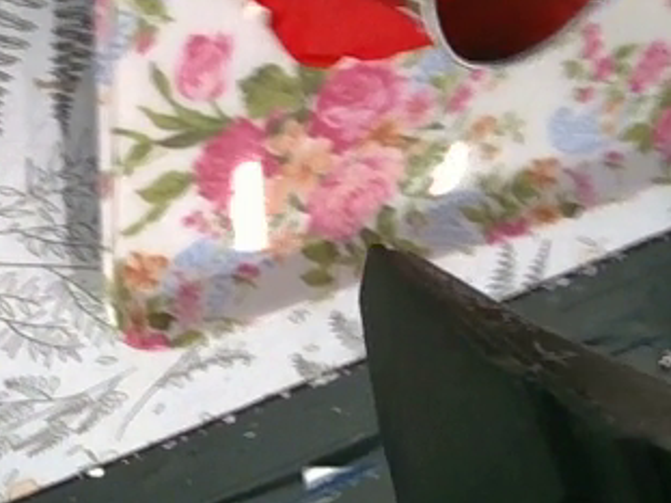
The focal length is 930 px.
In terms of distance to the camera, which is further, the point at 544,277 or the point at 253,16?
the point at 544,277

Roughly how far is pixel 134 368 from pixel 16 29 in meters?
0.123

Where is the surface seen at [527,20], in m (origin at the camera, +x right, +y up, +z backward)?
(0.050, 0.062, -0.255)

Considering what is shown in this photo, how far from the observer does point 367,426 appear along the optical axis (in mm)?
379

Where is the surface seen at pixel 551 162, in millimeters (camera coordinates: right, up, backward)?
(73, 32, -342)

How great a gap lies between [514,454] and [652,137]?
11.72 inches

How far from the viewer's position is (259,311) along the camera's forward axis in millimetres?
289

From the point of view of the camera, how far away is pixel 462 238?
13.24 inches

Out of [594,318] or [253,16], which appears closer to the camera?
[253,16]

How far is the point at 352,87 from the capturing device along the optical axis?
26.6 cm

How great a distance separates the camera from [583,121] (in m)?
0.339

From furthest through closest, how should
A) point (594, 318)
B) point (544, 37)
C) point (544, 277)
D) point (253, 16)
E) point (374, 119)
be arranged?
point (594, 318), point (544, 277), point (374, 119), point (544, 37), point (253, 16)

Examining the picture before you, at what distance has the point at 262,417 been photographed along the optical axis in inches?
13.27

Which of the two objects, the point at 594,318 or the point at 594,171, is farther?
the point at 594,318

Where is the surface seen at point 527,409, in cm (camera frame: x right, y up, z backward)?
(1.7, -1.4, -9.2)

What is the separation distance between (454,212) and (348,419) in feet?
0.309

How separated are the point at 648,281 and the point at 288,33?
252 millimetres

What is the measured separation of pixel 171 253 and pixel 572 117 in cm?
15.1

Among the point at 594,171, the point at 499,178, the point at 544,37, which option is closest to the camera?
the point at 544,37

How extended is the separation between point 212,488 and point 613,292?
0.192m

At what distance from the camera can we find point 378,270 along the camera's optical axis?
14.6cm

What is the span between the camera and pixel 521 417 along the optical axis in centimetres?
9.4

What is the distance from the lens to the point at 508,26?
0.831ft
